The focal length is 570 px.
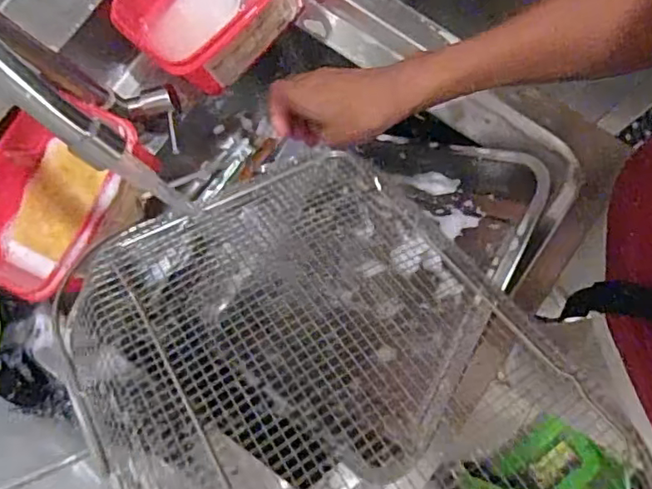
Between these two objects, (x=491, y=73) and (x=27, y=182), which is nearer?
(x=491, y=73)

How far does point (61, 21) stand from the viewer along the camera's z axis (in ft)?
1.63

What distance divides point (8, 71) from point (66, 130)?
0.117 ft

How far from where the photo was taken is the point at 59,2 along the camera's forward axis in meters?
0.49

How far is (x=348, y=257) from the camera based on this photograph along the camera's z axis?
1.986 ft

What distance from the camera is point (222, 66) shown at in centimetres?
52.1

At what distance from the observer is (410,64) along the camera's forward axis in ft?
1.35

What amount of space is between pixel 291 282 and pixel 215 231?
0.301 feet

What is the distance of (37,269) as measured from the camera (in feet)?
1.77

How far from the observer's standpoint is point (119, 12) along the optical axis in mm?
497

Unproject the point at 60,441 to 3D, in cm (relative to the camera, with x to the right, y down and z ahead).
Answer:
(-21.8, 16.3, 51.9)

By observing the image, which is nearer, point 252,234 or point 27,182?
point 27,182

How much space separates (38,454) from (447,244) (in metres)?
0.38

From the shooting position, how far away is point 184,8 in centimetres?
53.4

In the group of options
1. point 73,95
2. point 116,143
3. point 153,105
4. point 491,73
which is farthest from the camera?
point 153,105

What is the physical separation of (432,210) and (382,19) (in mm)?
199

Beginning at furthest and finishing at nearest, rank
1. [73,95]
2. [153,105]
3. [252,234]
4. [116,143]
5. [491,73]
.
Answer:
[252,234] → [153,105] → [73,95] → [491,73] → [116,143]

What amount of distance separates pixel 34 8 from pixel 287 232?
0.966 ft

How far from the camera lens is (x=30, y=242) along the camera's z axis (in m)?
0.53

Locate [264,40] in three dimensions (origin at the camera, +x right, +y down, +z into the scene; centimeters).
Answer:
(-5.6, -19.3, 53.5)

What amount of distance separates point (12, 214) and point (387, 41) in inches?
14.65

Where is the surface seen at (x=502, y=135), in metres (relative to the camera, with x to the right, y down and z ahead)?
(0.170, -0.104, 0.522)

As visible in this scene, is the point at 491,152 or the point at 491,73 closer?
the point at 491,73
